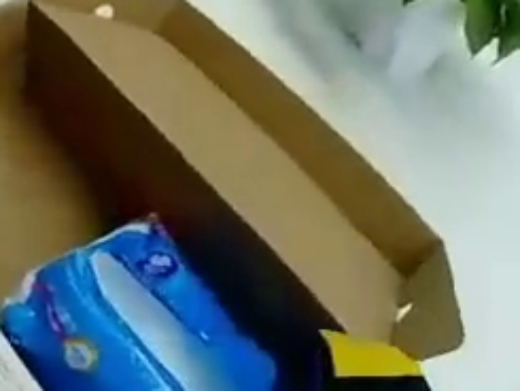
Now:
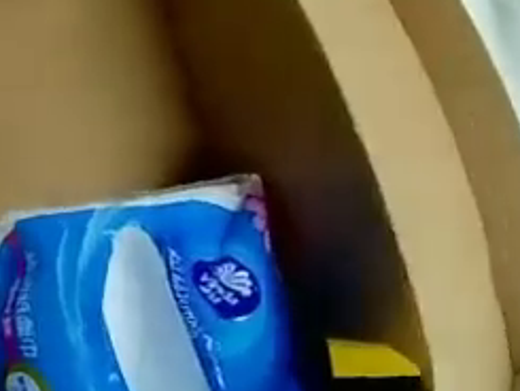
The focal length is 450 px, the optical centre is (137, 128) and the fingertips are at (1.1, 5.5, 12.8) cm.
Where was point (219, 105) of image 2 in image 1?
[128, 178]
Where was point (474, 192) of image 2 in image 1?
[311, 178]
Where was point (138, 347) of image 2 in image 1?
[129, 307]
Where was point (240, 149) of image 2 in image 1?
[140, 203]
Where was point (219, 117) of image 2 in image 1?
[130, 185]
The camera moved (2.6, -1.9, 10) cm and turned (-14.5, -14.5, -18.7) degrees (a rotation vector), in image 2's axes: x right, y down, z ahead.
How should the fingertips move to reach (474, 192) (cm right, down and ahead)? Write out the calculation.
Match in image 1: (311, 178)
Lens distortion: too large to triangulate
Depth by eye ≈ 18.4 cm
Right of the camera ≈ 17.5 cm
Down from the camera ≈ 3.3 cm
From the fingertips = (right, down, depth) - fingertips = (17.5, 3.3, 18.4) - (1.1, 5.5, 12.8) = (16.4, -2.2, 5.6) cm
Between the fingers? no
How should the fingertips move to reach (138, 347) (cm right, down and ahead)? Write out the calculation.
Match in image 1: (129, 307)
Lens distortion: large, but it mostly cancels out here
Corrected for the turn = (129, 307) rotated by (14.5, 14.5, 18.7) degrees = (203, 194)
Shift in y = 194 - 347 = -153 px
Pixels from centre = 194 - 128 = 66 px
Depth = (focal length * move down - pixels from centre * move ahead) / shift = (450 * (-1.9) - 66 * 10) / (-153) = (-855 - 660) / (-153) = -1515 / (-153) = 9.9 cm
Right of the camera ≈ 0.0 cm
Down from the camera ≈ 5.3 cm
From the fingertips = (right, down, depth) - fingertips = (0.0, 5.3, 9.9) - (1.1, 5.5, 12.8) = (-1.1, -0.2, -2.9) cm
Between the fingers? maybe
